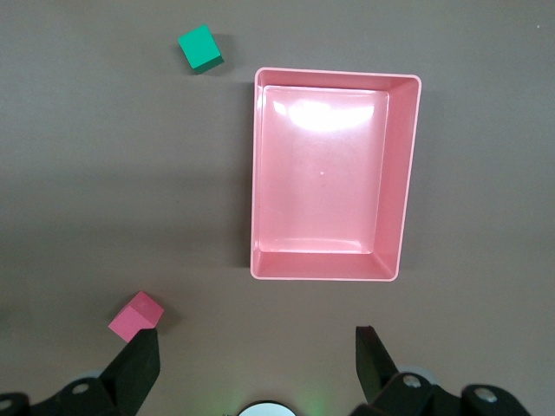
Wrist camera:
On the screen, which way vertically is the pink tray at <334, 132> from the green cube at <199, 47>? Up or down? down
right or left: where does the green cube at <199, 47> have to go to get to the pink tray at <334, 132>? right
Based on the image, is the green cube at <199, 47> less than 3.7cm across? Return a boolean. false
